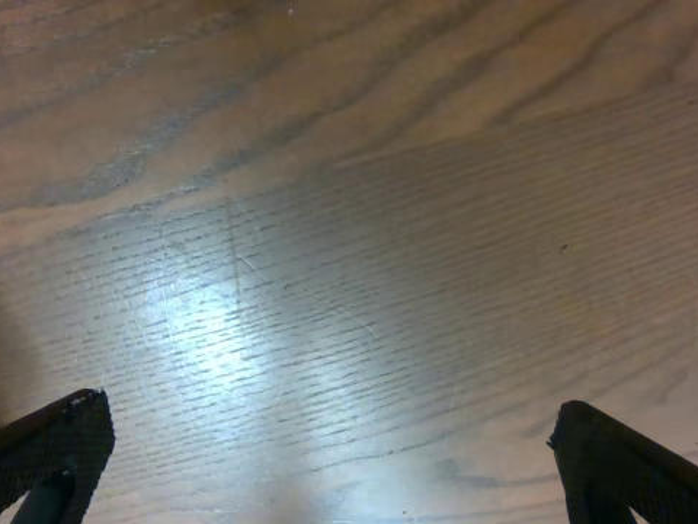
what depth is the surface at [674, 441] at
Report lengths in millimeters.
291
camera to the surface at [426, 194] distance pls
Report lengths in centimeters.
20.6
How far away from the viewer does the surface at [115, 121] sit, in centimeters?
17.8
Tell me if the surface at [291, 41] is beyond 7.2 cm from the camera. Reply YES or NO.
YES.
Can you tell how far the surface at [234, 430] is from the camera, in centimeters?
24.6
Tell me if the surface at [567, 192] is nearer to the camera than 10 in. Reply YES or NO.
YES.
